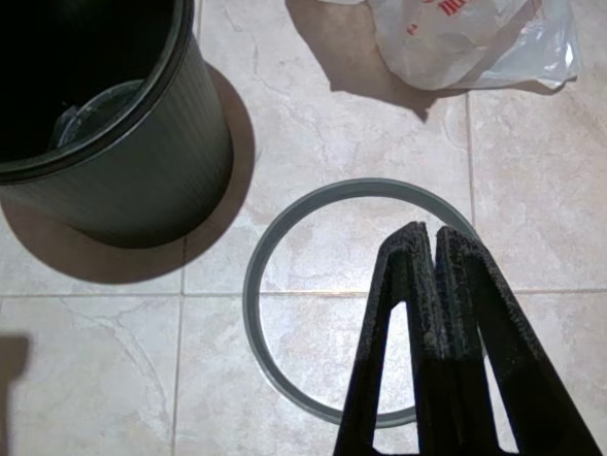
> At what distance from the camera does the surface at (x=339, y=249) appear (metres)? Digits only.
0.70
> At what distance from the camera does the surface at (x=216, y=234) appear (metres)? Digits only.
0.72
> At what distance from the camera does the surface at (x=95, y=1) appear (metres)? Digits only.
0.66
